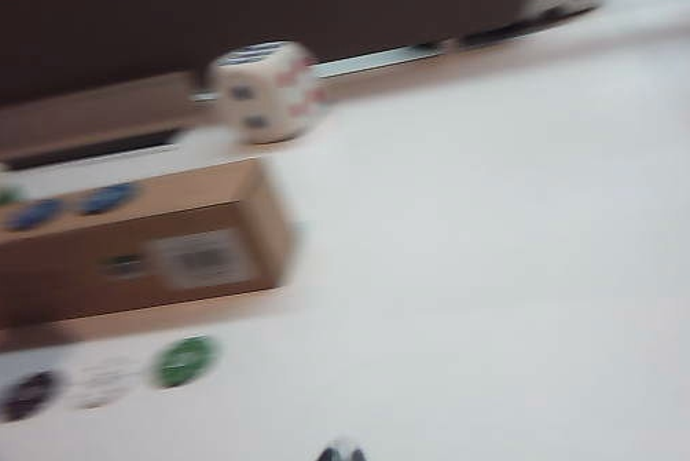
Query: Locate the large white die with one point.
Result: (265, 87)
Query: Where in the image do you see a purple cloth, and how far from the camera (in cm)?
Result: No purple cloth in view, so I can't say.
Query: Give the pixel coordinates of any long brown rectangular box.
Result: (118, 241)
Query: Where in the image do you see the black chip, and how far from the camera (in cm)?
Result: (26, 397), 38 cm
